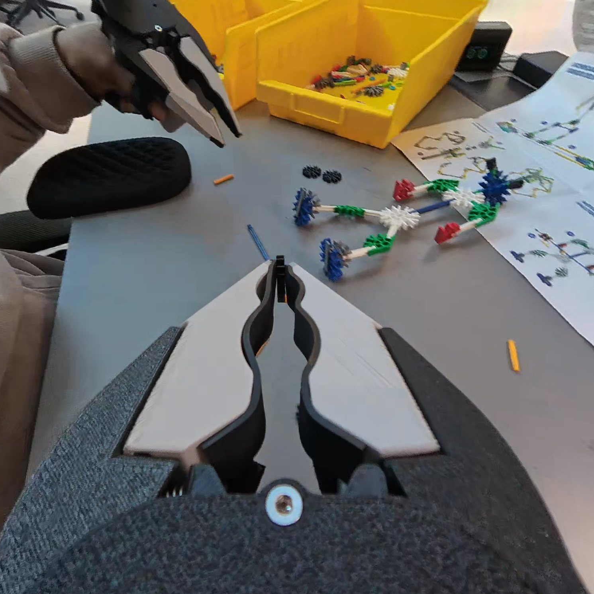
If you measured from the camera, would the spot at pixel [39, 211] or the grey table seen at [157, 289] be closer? The grey table seen at [157, 289] is closer.
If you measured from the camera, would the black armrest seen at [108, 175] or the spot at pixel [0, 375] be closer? The spot at pixel [0, 375] is closer.
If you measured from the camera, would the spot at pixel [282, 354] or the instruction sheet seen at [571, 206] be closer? The spot at pixel [282, 354] is closer.
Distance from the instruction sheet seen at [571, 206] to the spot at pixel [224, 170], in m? That's roughly 0.393m.
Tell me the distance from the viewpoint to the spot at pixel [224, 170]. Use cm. About 40.3cm.
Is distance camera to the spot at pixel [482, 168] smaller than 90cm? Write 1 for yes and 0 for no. 1
